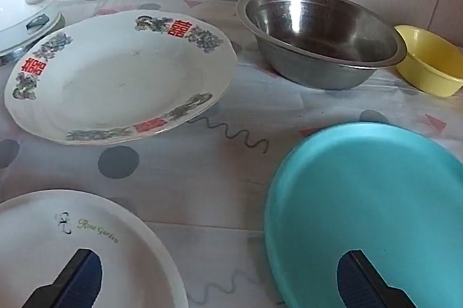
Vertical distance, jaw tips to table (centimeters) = 5.9
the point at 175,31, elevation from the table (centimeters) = 2.5
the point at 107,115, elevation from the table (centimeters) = 0.0
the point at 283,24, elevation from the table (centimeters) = 2.1
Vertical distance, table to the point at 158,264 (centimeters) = 2.3
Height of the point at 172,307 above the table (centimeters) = 2.0
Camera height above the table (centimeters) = 18.0
